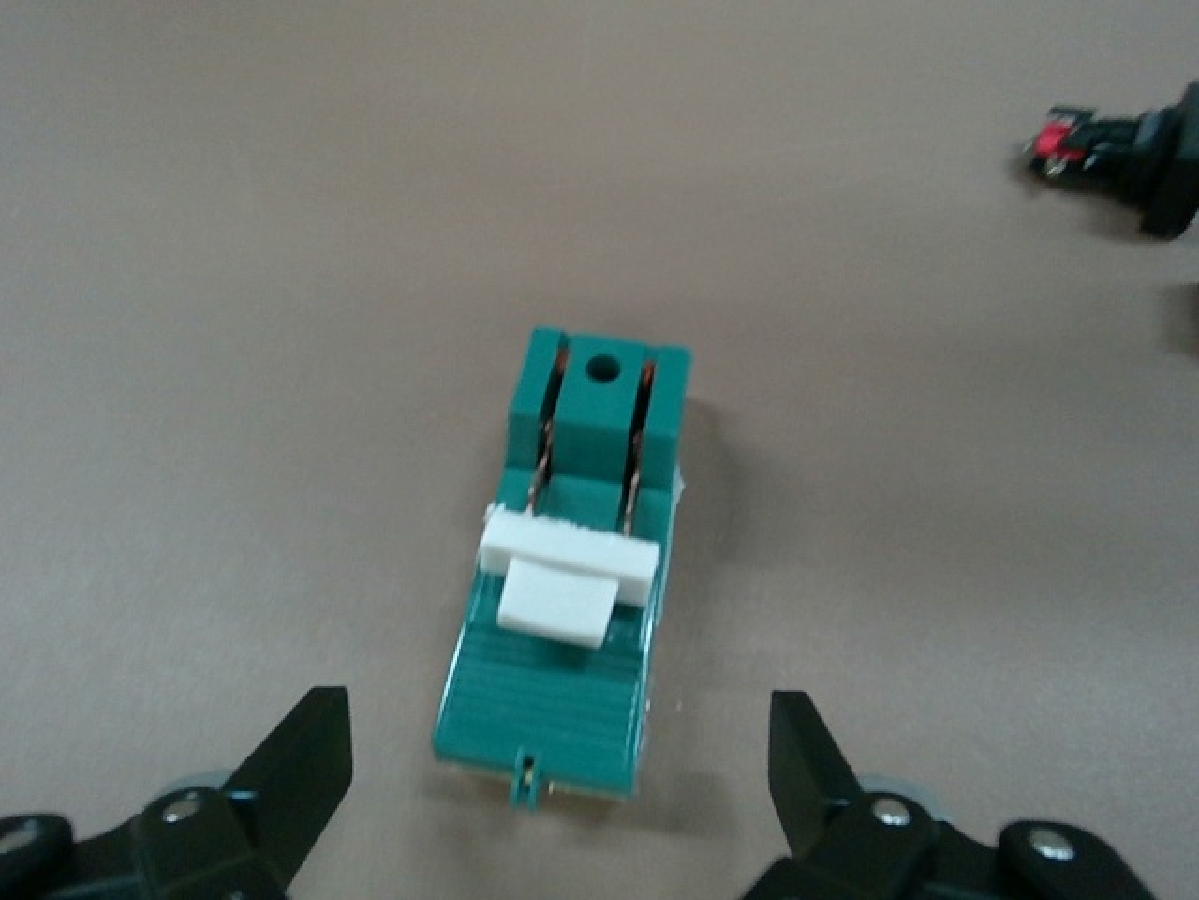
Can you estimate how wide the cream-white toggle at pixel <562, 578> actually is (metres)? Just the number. 0.015
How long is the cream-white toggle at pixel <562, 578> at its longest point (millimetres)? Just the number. 22
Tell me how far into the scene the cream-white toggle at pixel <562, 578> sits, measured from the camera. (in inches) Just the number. 6.0
